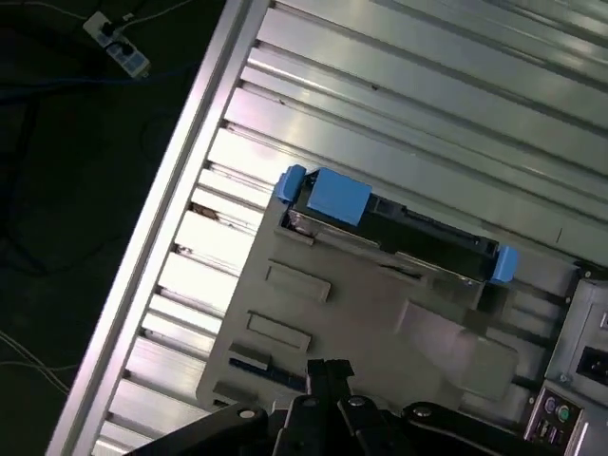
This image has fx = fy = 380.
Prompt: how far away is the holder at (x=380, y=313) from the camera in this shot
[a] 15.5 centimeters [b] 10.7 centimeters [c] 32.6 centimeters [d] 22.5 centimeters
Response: [c]

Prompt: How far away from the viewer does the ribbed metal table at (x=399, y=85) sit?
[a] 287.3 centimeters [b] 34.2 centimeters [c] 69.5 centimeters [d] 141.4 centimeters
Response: [b]

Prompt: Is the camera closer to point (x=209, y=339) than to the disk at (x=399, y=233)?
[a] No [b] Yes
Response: [a]

